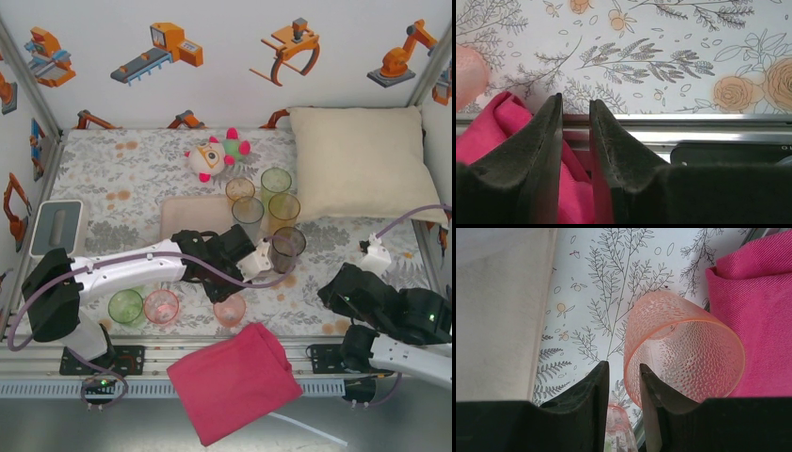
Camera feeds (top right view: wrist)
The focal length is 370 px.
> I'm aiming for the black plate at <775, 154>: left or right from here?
right
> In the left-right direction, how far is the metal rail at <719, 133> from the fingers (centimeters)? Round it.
right by 11
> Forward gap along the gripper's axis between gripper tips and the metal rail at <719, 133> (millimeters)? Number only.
58
